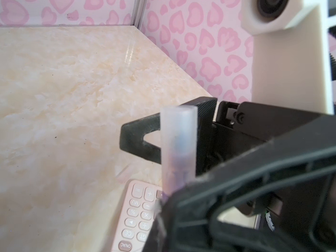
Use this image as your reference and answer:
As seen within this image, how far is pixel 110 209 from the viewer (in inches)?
10.18

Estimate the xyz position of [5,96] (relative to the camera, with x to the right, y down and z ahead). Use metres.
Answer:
(-0.289, -0.050, 0.305)

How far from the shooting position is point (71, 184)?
259mm

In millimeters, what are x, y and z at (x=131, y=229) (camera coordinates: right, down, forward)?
(-52, 141, 233)

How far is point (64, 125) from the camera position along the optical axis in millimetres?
314

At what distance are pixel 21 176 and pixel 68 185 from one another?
0.062 metres

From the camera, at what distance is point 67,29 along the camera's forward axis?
0.493m

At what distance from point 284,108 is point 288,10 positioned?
0.047 m

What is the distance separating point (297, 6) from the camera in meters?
0.076

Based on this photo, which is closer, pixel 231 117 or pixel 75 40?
pixel 231 117

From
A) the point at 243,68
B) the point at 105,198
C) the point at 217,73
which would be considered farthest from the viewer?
the point at 217,73

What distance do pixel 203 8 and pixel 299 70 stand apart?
1.983ft

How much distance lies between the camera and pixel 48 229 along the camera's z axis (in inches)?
8.61

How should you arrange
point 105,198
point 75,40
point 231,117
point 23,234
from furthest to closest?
point 75,40 → point 105,198 → point 23,234 → point 231,117

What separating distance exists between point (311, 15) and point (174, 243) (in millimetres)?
111

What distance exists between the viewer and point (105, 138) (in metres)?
0.330

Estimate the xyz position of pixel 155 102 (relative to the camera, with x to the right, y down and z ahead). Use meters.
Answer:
(-0.033, -0.059, 0.454)

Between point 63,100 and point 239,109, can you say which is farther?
point 63,100

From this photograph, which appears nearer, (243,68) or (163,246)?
(163,246)

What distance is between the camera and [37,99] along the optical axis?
0.324 m

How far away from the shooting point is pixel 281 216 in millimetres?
71

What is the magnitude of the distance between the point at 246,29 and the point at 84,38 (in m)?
0.528
